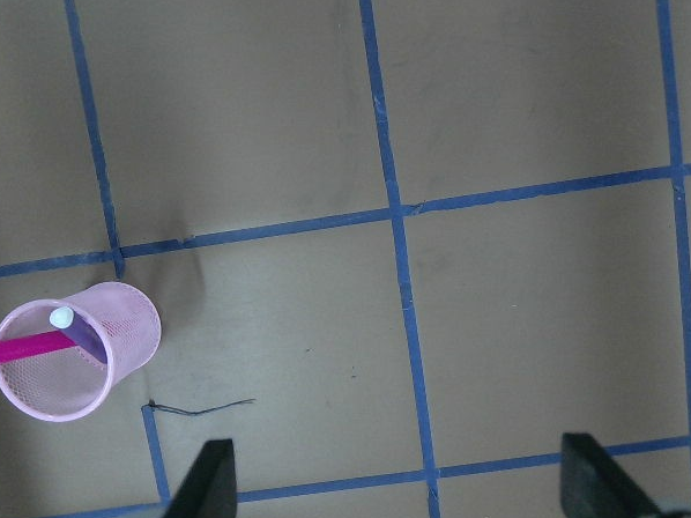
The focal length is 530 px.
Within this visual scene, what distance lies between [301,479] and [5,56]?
0.45 meters

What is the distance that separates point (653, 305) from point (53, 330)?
498mm

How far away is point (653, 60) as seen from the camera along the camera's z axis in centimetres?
42.9

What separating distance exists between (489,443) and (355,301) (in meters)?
0.18

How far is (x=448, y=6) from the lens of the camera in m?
0.43

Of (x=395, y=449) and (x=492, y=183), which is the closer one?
(x=492, y=183)

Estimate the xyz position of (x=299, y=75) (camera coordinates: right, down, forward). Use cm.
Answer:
(-3.8, -15.3, 44.5)

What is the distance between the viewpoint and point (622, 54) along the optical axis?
0.43m

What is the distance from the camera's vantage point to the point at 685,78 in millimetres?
429

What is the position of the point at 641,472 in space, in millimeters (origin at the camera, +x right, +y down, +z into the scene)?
(268, 193, 477)

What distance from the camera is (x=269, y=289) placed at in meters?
0.47

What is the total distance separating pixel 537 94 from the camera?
437mm

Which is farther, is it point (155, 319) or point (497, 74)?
point (155, 319)

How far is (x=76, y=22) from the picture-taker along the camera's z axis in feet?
1.47

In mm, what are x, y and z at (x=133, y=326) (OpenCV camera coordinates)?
(-168, 54, 428)

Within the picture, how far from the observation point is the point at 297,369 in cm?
47.9

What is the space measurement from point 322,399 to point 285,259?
0.428 feet

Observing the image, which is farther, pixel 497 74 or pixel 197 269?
pixel 197 269

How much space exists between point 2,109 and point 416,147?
0.35 meters

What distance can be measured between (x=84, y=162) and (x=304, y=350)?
9.83 inches

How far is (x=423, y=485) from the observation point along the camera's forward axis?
48.8cm
